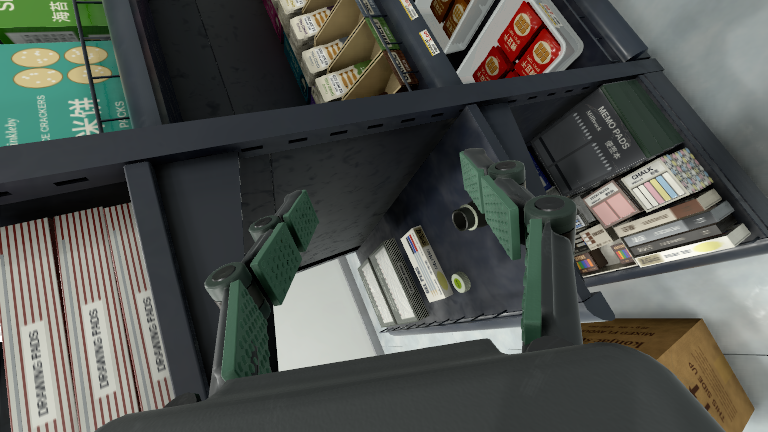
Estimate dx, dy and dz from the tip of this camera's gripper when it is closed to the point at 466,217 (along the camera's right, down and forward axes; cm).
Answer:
(10.8, 1.1, 22.2)

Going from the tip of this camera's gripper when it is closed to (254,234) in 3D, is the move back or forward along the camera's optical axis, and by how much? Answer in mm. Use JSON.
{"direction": "back", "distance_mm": 23}

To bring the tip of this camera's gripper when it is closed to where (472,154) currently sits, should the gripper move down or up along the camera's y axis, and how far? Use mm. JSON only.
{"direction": "up", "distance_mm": 24}

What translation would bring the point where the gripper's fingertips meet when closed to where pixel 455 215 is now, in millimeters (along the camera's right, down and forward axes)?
(99, 8, 247)

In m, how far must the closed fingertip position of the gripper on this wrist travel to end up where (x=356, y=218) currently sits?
0.599

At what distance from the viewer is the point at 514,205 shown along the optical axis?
109 mm

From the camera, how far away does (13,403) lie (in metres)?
0.232

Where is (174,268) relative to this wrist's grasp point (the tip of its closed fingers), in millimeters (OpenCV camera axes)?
(-174, 53, 76)

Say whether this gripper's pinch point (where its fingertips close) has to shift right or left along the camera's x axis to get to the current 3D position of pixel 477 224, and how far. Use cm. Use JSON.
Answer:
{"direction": "right", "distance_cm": 12.4}

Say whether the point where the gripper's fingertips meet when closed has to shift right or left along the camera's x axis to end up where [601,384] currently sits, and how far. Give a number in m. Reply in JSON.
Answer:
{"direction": "right", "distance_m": 0.026}

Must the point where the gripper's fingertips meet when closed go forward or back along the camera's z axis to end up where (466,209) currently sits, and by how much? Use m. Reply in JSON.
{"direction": "forward", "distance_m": 0.230}

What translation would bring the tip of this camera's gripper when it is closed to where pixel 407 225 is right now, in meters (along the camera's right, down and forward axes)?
(0.054, 0.031, 0.519)

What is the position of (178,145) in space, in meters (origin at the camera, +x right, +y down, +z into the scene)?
(-0.195, -0.067, 0.284)

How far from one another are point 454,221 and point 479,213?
0.119 ft

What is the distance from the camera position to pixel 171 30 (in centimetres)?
77.9

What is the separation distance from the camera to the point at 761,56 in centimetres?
54.3

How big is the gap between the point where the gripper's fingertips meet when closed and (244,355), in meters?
0.106

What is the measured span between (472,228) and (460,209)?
0.106 ft

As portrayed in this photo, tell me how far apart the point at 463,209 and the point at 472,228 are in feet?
0.100

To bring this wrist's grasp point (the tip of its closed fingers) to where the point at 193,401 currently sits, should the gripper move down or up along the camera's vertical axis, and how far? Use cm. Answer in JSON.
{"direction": "down", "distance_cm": 4.5}
